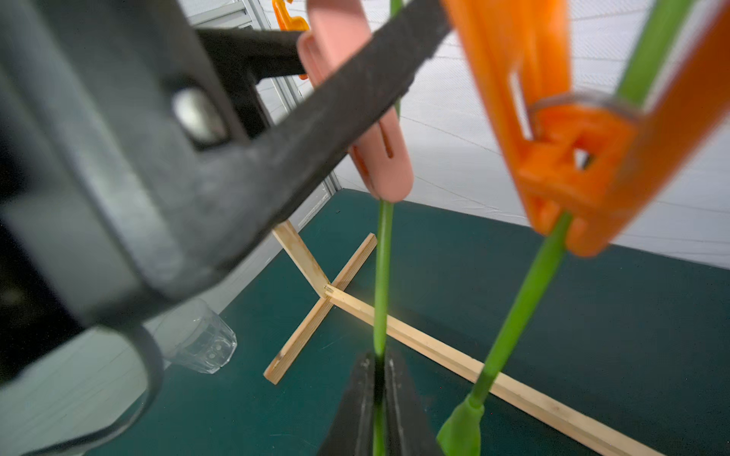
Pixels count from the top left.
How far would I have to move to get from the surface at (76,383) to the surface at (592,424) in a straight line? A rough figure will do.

~687mm

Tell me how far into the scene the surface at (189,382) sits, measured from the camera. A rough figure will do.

~416mm

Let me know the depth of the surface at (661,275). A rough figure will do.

~335mm

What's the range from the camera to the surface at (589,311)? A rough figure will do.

~327mm

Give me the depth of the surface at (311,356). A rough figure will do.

~388mm

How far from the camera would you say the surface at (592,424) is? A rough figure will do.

~223mm

